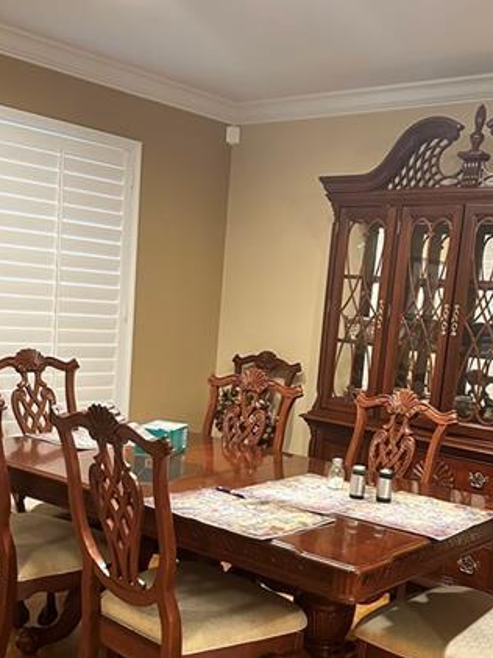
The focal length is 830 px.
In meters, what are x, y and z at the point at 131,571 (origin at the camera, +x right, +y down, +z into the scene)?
(-0.32, 0.67, 2.25)

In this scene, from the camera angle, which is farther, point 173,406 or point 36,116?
point 173,406

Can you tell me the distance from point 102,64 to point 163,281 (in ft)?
3.90

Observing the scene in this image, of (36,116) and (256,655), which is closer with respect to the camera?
(256,655)

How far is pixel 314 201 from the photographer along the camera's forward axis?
192 inches

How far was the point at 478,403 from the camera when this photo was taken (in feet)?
12.5

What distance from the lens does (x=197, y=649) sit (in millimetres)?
2158

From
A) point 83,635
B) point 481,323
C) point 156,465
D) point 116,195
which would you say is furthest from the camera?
point 116,195

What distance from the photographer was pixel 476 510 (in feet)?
8.63

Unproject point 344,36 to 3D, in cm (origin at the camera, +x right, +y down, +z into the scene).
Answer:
(42, -122, 370)

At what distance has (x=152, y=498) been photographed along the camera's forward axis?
2.40m

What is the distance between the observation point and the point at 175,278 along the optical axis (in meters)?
5.00

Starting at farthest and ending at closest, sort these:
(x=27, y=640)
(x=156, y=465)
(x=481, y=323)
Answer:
1. (x=481, y=323)
2. (x=27, y=640)
3. (x=156, y=465)

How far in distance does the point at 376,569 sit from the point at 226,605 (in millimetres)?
520

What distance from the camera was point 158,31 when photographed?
3.87 metres

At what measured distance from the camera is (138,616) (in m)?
2.25

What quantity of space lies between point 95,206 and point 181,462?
6.43ft

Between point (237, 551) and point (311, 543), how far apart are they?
0.69 ft

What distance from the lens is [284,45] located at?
392cm

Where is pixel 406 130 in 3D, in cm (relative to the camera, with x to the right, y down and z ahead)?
(78, -96, 421)

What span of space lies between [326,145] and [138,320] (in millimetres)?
1447

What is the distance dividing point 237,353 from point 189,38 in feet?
6.38

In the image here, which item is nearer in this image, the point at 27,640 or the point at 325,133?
the point at 27,640
